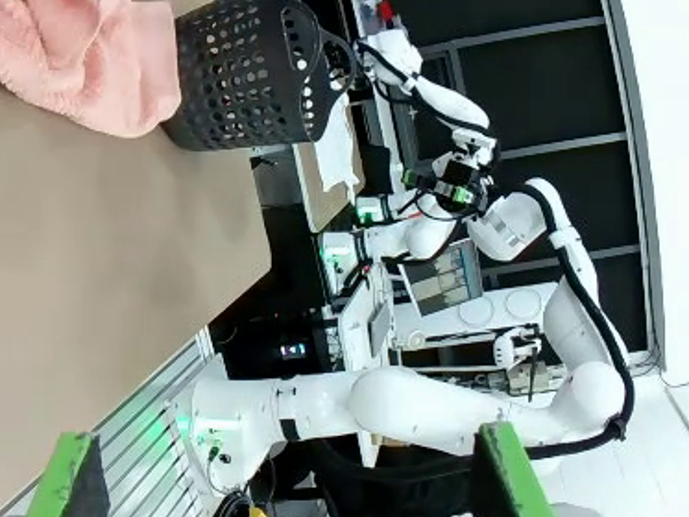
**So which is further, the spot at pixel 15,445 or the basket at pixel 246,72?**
The basket at pixel 246,72

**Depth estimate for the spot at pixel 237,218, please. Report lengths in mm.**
1117 millimeters

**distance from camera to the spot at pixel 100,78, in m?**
0.67 meters

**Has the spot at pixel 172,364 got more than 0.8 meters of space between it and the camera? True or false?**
True

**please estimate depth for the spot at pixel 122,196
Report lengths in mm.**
747 millimeters

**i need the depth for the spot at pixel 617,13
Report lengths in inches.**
156 inches

